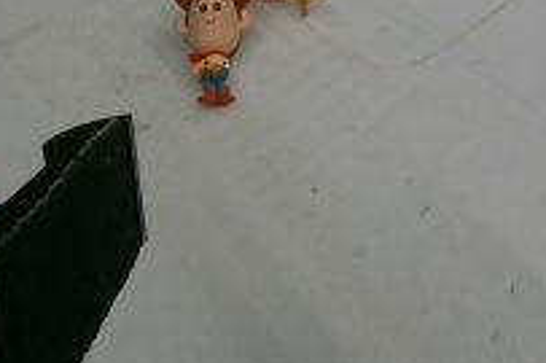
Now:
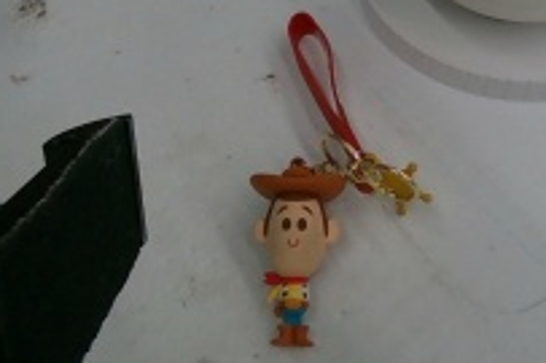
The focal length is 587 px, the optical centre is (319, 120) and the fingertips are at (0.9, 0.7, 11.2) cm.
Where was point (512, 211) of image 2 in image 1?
[398, 5]
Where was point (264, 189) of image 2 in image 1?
out of view
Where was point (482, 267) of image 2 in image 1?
[376, 41]
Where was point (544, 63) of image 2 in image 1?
out of view
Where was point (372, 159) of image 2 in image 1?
out of view
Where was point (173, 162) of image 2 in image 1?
[101, 2]
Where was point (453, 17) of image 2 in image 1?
out of view
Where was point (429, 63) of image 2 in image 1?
out of view
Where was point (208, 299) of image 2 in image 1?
[139, 87]
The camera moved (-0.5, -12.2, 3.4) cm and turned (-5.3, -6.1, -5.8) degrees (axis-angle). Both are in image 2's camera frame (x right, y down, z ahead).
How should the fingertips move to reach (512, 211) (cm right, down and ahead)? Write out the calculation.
Same point in image 1: (398, 5)
Lens distortion: small
Without the rotation = (398, 5) rotated by (5.3, 6.1, 5.8) degrees = (480, -43)
Parallax in y = -43 - 211 = -254 px
Pixels from centre = -43 - 120 = -163 px
Depth = (focal length * move down - pixels from centre * move ahead) / parallax = (587 * (-12.2) - (-163) * 3.4) / (-254) = (-7161.4 - (-554.2)) / (-254) = -6607.2 / (-254) = 26.0 cm
Right of the camera = (x - centre x) * depth / focal length = (512 - 319) * 26.0 / 587 = 8.5 cm
Down from the camera = (y - centre y) * depth / focal length = (211 - 120) * 26.0 / 587 = 4.0 cm
From the fingertips = (right, down, depth) - fingertips = (8.5, 4.0, 26.0) - (0.9, 0.7, 11.2) = (7.6, 3.3, 14.8) cm
Between the fingers? no
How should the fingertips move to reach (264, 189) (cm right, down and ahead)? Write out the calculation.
Same point in image 1: out of view, so can't triangulate
Depth by eye: about 24.3 cm
Right of the camera = (x - centre x) * depth / focal length = (264 - 319) * 24.3 / 587 = -2.3 cm
Down from the camera = (y - centre y) * depth / focal length = (189 - 120) * 24.3 / 587 = 2.9 cm
From the fingertips = (right, down, depth) - fingertips = (-2.3, 2.9, 24.3) - (0.9, 0.7, 11.2) = (-3.2, 2.2, 13.1) cm
Between the fingers? no
